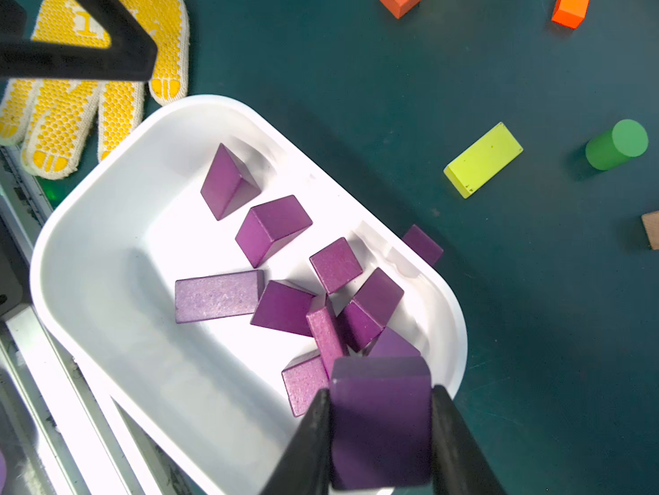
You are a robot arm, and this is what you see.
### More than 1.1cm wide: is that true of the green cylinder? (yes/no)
Yes

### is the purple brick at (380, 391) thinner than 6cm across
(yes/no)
Yes

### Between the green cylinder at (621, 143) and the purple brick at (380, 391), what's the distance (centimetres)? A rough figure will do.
28cm

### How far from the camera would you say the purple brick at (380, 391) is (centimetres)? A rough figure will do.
8cm

